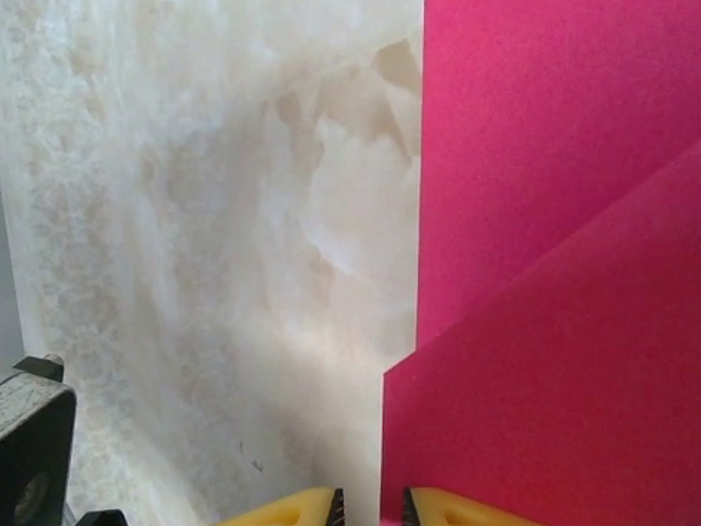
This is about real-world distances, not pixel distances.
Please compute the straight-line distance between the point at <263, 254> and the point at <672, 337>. 105 mm
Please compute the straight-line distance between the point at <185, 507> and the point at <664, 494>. 203 mm
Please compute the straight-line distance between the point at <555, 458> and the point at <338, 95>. 79 mm
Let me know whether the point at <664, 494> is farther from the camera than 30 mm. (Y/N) Y
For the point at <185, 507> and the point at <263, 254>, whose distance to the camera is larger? The point at <185, 507>
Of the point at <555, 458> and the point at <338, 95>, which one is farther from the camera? The point at <338, 95>
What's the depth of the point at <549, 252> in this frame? 79 mm
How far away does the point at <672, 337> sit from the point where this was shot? 67 mm
